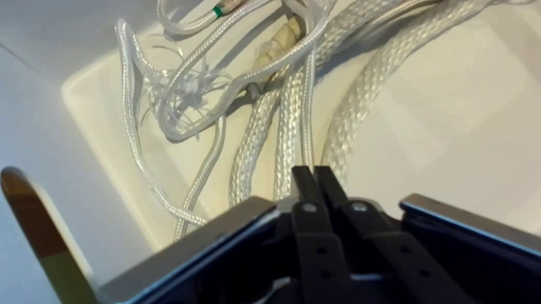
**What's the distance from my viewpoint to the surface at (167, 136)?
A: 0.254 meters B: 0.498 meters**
A

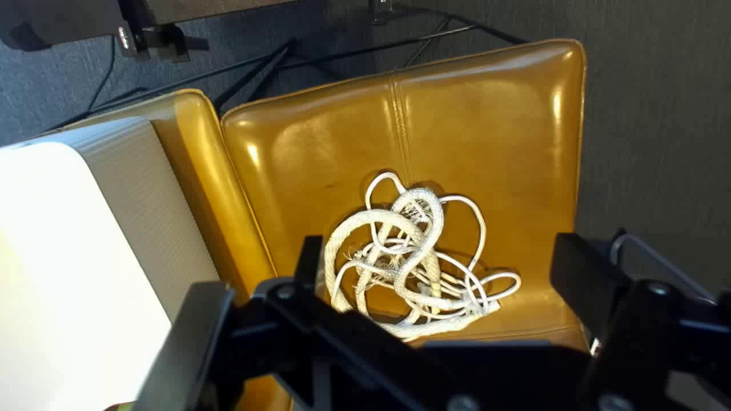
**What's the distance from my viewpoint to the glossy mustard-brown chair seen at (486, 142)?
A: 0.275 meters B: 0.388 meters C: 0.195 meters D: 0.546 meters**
D

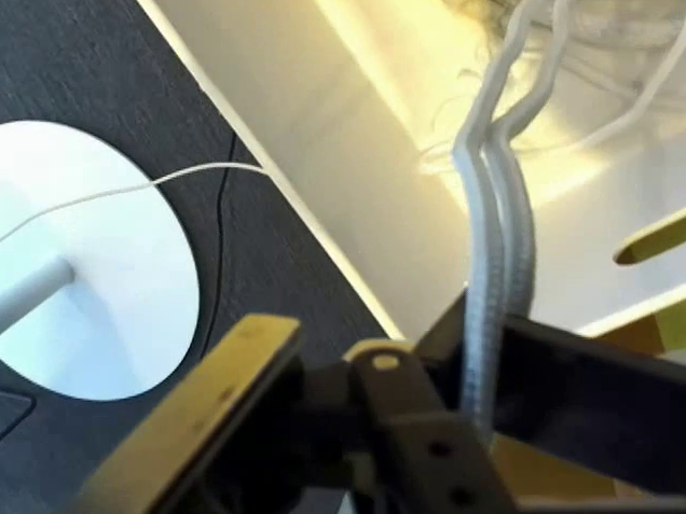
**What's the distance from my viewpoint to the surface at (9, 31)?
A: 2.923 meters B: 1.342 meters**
B

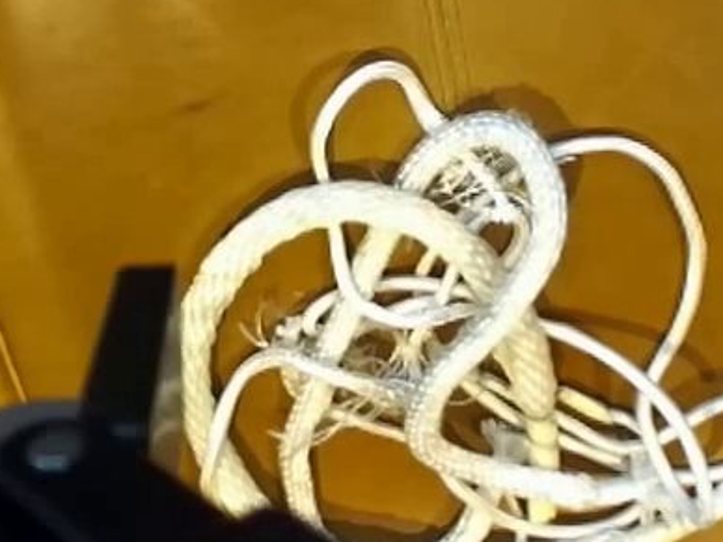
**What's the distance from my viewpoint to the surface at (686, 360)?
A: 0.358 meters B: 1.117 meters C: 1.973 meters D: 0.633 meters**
D

